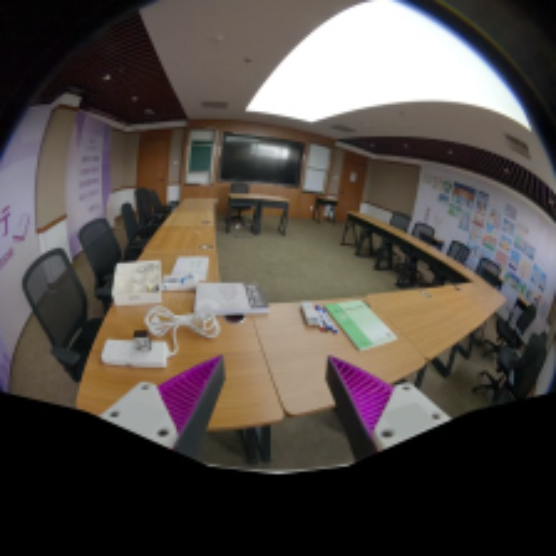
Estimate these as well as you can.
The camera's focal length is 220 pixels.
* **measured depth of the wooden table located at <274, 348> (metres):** 0.7
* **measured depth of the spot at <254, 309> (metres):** 0.8
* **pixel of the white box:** <137, 281>
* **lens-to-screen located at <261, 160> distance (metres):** 5.3
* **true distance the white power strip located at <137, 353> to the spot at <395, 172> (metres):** 7.1
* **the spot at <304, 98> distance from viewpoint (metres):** 2.4
